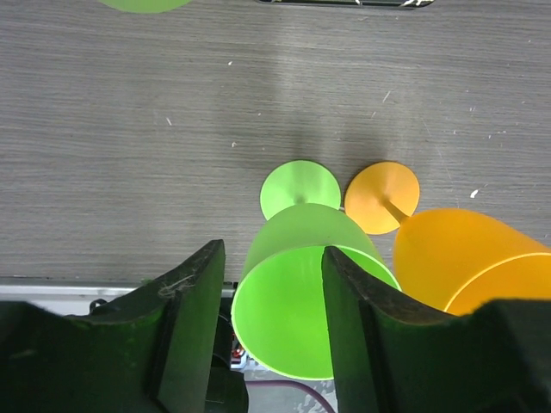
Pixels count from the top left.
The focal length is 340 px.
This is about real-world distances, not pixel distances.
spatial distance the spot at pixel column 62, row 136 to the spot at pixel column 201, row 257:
23.6 centimetres
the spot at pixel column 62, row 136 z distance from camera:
28.1 centimetres
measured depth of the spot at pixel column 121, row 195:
30.9 centimetres
